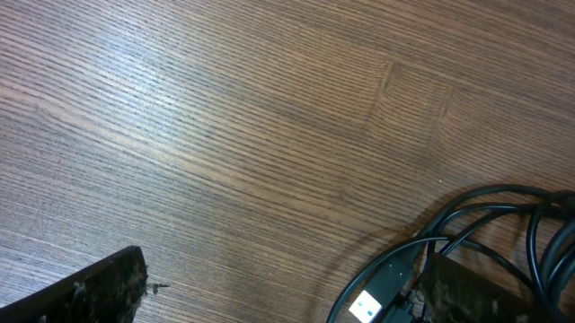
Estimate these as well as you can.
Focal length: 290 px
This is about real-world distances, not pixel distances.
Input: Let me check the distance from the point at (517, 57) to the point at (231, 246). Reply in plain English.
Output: In the real scene, the point at (517, 57) and the point at (231, 246) are separated by 19 centimetres, point to point.
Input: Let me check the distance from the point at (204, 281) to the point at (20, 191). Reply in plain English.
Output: In the real scene, the point at (204, 281) and the point at (20, 191) are separated by 11 centimetres, point to point.
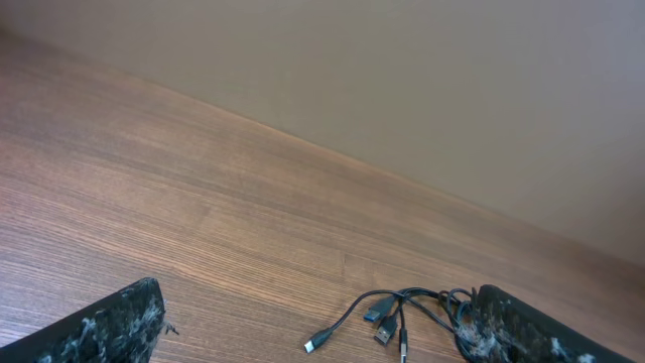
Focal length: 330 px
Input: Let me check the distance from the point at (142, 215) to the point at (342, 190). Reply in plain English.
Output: In the real scene, the point at (142, 215) and the point at (342, 190) are separated by 28 centimetres, point to point.
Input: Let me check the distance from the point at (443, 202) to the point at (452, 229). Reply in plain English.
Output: In the real scene, the point at (443, 202) and the point at (452, 229) are separated by 9 centimetres, point to point.
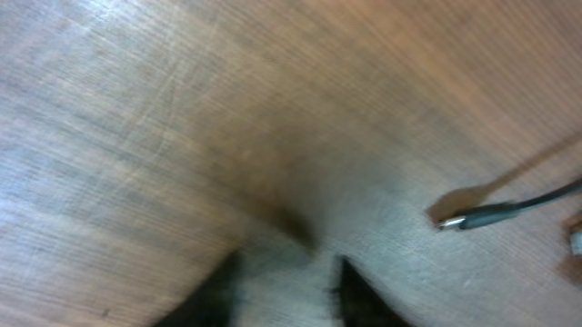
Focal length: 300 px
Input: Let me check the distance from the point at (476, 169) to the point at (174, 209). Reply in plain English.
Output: In the real scene, the point at (476, 169) and the point at (174, 209) are separated by 11 centimetres, point to point.
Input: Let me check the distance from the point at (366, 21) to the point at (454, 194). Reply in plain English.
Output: In the real scene, the point at (366, 21) and the point at (454, 194) are separated by 7 centimetres, point to point.
